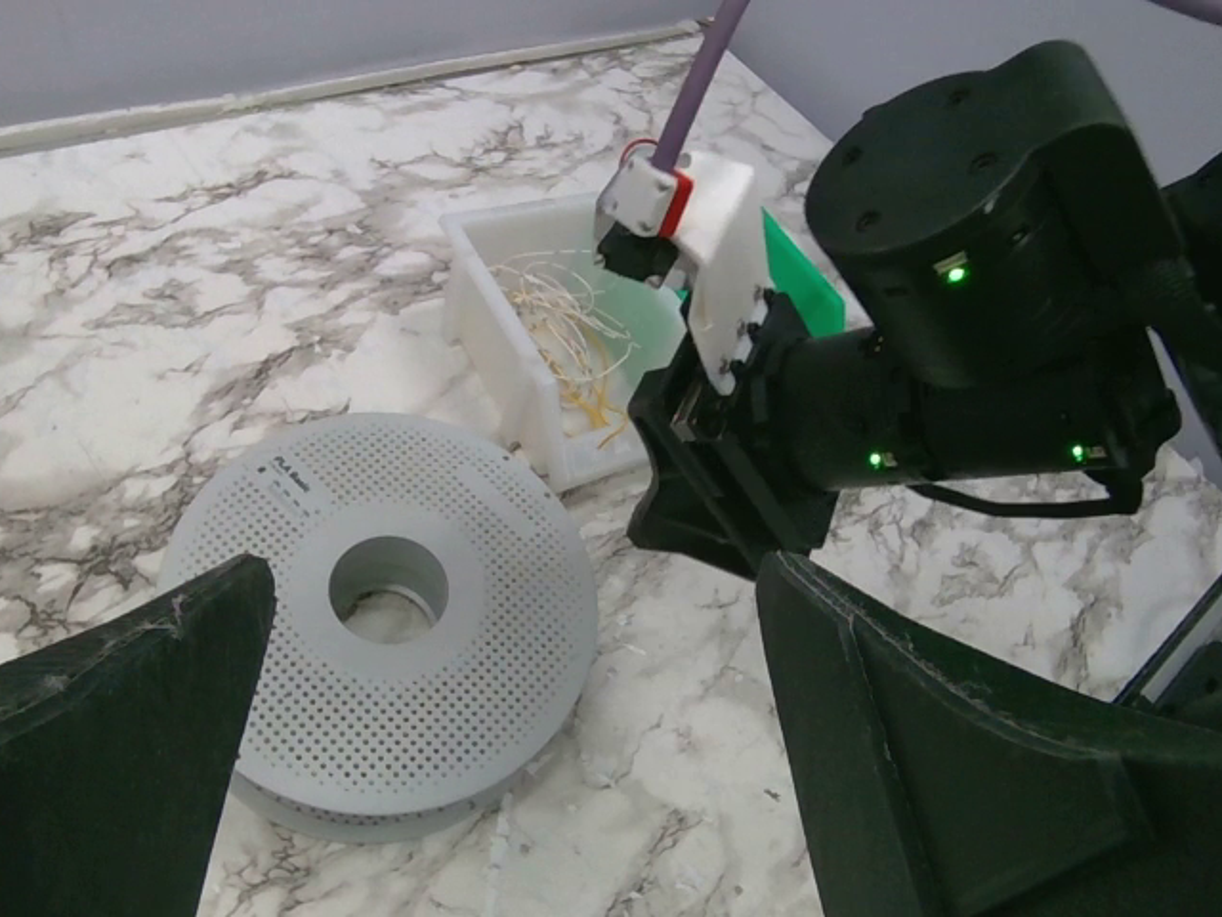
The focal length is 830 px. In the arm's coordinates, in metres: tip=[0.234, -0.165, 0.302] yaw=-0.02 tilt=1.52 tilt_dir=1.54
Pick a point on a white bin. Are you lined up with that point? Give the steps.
White bin: pixel (499, 234)
Going straight down, the gripper lands at: (389, 881)
Offset right in the image ≈ 0.022 m
Offset up in the image ≈ 0.371 m
Image right, in the arm's axes = (cos(yaw), sin(yaw)) = (cos(-0.02), sin(-0.02)) = (1.000, -0.020)
Image up, in the arm's axes = (-sin(yaw), cos(yaw)) = (0.020, 1.000)
Move = offset right * image right + offset up * image up = 0.022 * (1.000, -0.020) + 0.371 * (0.020, 1.000) = (0.029, 0.371) m
Target = tip + move = (0.234, -0.165) + (0.029, 0.371) = (0.263, 0.206) m
Distance to move = sqrt(0.029^2 + 0.371^2) = 0.372 m
Lined up (within 0.02 m)? 0.372 >= 0.02, so no
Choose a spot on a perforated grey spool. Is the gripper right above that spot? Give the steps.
Perforated grey spool: pixel (375, 501)
Going straight down, the gripper lands at: (389, 881)
Offset right in the image ≈ -0.030 m
Offset up in the image ≈ 0.155 m
Image right, in the arm's axes = (cos(yaw), sin(yaw)) = (cos(-0.02), sin(-0.02)) = (1.000, -0.020)
Image up, in the arm's axes = (-sin(yaw), cos(yaw)) = (0.020, 1.000)
Move = offset right * image right + offset up * image up = -0.030 * (1.000, -0.020) + 0.155 * (0.020, 1.000) = (-0.027, 0.156) m
Target = tip + move = (0.234, -0.165) + (-0.027, 0.156) = (0.207, -0.009) m
Distance to move = sqrt((-0.027)^2 + 0.156^2) = 0.158 m
Lined up (within 0.02 m)? 0.158 >= 0.02, so no
